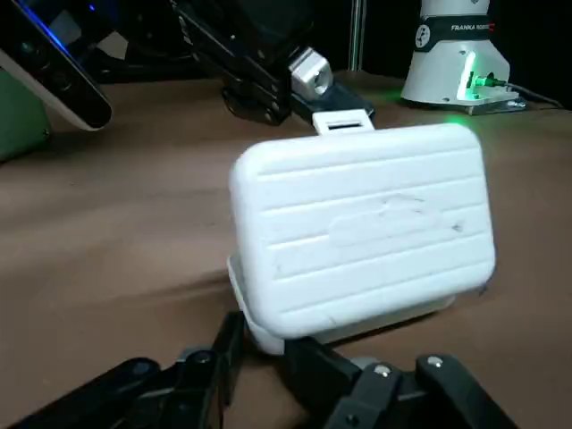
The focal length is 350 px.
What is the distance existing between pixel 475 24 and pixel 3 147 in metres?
0.703

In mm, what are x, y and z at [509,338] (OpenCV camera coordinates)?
(105, 56, 162)

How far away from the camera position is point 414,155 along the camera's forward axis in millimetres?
125

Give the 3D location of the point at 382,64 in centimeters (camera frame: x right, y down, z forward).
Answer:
(31.7, -51.5, 114.7)

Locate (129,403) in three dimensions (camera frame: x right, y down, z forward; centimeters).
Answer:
(-4.4, 5.1, 9.6)

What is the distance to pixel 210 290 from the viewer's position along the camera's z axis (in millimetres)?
196

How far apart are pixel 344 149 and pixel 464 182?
52mm

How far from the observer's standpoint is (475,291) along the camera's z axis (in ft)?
0.631

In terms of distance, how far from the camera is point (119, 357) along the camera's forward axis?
15.6cm

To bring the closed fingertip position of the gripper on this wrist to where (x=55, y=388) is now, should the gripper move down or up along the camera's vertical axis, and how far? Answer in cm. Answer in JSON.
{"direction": "down", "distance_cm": 2.0}

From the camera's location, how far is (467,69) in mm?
591

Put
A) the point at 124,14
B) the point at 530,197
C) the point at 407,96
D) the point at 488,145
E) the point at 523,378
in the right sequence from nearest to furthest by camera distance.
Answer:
the point at 523,378
the point at 124,14
the point at 530,197
the point at 488,145
the point at 407,96

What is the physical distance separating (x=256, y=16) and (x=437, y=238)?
136 millimetres

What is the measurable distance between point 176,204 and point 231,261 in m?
0.140

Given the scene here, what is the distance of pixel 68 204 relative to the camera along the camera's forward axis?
0.300 m

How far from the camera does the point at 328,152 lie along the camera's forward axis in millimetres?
117

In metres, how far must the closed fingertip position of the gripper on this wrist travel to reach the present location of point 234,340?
0.029

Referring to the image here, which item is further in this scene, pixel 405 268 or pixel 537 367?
pixel 537 367

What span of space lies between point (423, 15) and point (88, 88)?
0.600 m

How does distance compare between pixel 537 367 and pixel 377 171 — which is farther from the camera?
pixel 537 367

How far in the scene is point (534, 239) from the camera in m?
0.239

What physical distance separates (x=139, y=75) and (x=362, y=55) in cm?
76.5

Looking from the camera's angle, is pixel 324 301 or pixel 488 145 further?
pixel 488 145

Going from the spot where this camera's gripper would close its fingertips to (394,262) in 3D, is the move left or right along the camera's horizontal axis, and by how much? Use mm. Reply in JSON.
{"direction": "right", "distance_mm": 47}

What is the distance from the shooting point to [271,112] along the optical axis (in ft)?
0.674

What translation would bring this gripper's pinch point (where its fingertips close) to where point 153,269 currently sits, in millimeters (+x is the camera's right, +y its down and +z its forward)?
(-75, -20, 59)

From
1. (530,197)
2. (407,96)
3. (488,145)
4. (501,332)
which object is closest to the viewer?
(501,332)
